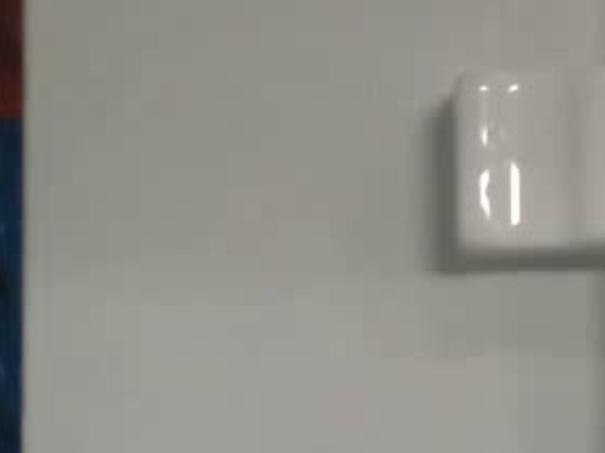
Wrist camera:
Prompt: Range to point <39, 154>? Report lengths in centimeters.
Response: Roughly 25.3 centimeters.

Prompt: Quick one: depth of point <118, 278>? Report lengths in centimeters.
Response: Roughly 24.6 centimeters.

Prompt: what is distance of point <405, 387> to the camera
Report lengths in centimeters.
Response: Roughly 23.1 centimeters.

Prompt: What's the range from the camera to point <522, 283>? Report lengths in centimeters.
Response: Roughly 22.9 centimeters.

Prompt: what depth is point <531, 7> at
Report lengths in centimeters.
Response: Roughly 23.5 centimeters.

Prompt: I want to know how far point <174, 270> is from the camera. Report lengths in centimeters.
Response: Roughly 24.4 centimeters.

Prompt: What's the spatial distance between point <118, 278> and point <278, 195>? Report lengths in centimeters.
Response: Roughly 3.4 centimeters.

